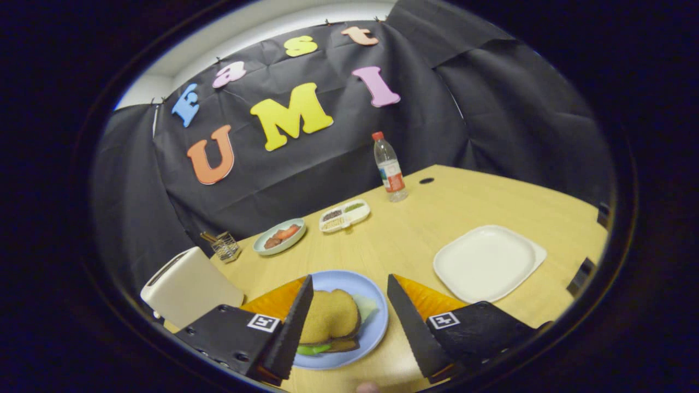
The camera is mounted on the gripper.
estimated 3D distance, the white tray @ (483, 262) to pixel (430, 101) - 96.5 centimeters
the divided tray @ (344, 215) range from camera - 53.4 centimeters
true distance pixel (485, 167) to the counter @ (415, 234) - 87.3 centimeters
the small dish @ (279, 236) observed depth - 53.3 centimeters
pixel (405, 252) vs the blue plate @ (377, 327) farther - pixel (405, 252)
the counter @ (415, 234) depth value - 32.3 centimeters
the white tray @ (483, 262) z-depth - 17.5 centimeters
